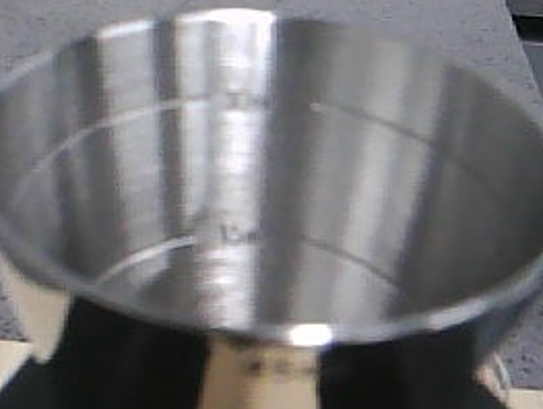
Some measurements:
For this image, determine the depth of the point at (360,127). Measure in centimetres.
11.4
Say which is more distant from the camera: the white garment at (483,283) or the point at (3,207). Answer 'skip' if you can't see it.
skip
